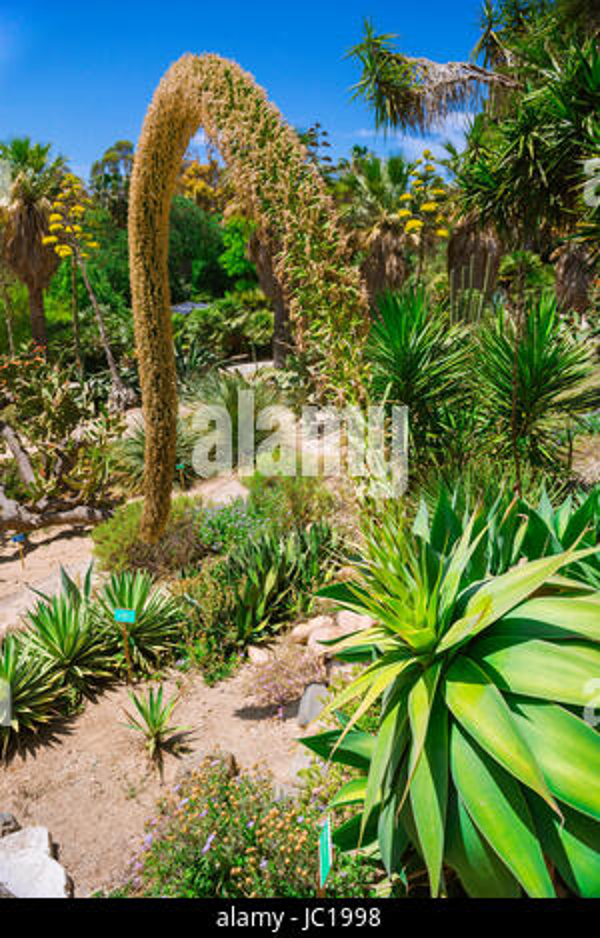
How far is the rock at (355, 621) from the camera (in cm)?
439.6
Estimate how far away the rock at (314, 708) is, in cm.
362.7
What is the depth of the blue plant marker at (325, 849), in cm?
173.2
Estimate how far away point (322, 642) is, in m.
4.312
